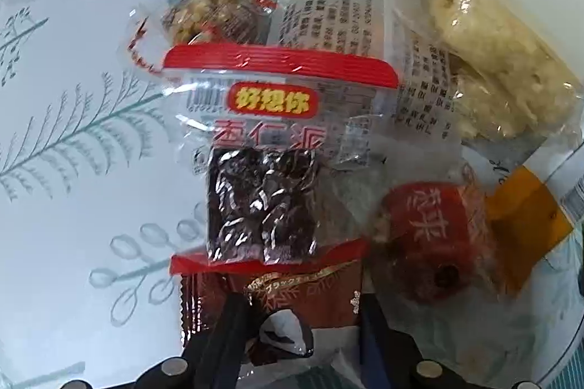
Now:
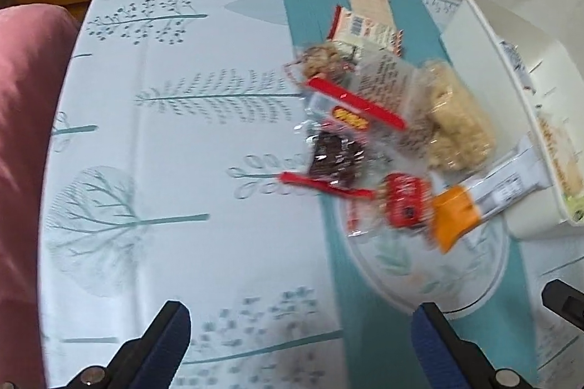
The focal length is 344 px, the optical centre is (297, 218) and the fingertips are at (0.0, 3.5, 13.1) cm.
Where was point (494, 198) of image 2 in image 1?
out of view
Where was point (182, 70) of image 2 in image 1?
[15, 121]
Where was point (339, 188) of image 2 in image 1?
[286, 263]
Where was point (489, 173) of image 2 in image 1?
[577, 140]
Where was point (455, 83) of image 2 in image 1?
out of view
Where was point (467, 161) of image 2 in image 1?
[533, 119]
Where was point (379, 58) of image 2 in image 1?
out of view
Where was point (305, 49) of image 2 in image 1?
[177, 4]
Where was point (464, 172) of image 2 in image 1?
[527, 138]
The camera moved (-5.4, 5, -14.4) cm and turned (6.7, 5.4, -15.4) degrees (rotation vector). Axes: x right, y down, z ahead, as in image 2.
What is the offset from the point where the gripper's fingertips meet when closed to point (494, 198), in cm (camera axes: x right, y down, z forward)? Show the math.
In image 1: out of view, so can't triangulate
Estimated depth ≈ 26.5 cm
Right of the camera ≈ 17.2 cm
Down from the camera ≈ -1.7 cm
Offset = (right, down, depth) - fingertips = (17.2, -1.7, 26.5) - (0.0, 3.5, 13.1) = (17.2, -5.2, 13.4) cm
Between the fingers? no
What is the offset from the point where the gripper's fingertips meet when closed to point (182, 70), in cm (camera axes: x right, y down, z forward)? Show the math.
In image 1: (15, 121)
Lens distortion: too large to triangulate
Estimated depth ≈ 27.9 cm
Right of the camera ≈ -10.4 cm
Down from the camera ≈ -13.4 cm
Offset = (right, down, depth) - fingertips = (-10.4, -13.4, 27.9) - (0.0, 3.5, 13.1) = (-10.4, -16.9, 14.8) cm
Between the fingers? no
